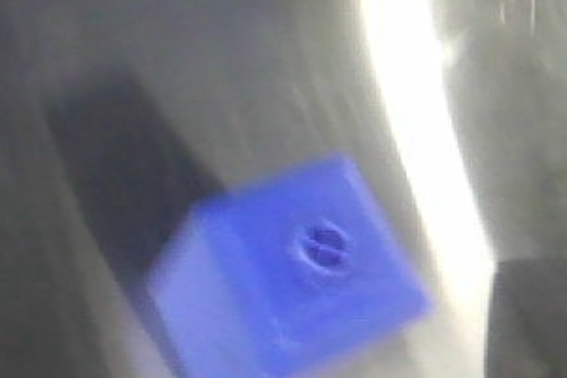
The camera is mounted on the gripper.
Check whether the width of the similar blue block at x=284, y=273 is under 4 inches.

yes

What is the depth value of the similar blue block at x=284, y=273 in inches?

8.4 inches

